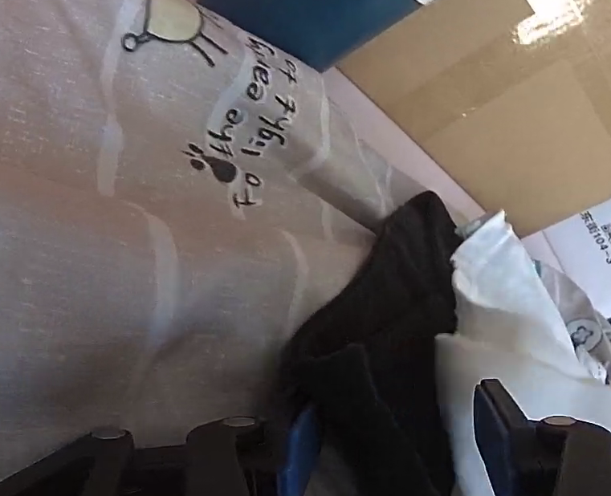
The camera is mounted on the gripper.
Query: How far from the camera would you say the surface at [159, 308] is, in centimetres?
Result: 11.4
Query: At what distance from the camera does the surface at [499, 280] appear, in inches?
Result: 11.3
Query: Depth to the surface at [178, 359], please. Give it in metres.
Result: 0.122
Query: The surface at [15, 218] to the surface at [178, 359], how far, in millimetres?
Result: 46
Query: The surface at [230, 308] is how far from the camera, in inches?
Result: 5.2
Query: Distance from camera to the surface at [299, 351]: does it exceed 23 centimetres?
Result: no
